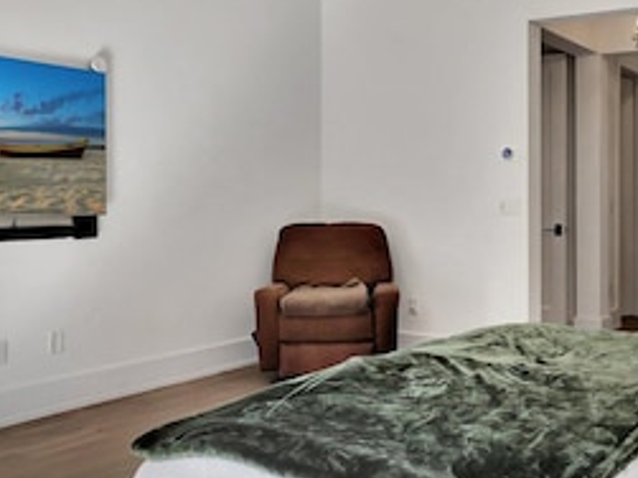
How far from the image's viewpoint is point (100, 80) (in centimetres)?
455

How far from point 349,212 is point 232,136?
102 cm

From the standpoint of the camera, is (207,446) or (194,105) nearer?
(207,446)

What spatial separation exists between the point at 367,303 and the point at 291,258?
75 cm

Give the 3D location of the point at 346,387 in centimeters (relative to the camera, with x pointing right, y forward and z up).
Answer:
(8, 211, -37)

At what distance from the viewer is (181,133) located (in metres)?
5.02

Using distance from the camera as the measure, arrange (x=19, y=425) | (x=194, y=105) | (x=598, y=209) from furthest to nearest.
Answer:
(x=598, y=209) > (x=194, y=105) > (x=19, y=425)

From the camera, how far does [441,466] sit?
60.4 inches

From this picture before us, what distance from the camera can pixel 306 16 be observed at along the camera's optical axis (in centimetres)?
576

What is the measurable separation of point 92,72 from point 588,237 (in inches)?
146

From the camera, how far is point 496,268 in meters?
5.09

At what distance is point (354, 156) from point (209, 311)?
1468 millimetres

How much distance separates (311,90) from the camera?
583 centimetres

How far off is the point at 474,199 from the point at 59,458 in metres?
2.80

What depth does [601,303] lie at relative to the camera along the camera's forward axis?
19.8 ft

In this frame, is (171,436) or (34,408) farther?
(34,408)

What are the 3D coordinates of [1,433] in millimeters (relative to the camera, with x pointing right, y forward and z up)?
(-1432, 4116, -890)

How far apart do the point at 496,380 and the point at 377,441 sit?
58cm

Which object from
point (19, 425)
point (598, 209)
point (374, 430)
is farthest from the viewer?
point (598, 209)

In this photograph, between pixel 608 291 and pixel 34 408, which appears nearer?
pixel 34 408

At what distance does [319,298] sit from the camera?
472cm

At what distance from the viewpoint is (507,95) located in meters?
4.99

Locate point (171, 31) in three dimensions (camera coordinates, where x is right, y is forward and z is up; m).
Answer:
(-0.84, 4.93, 1.22)
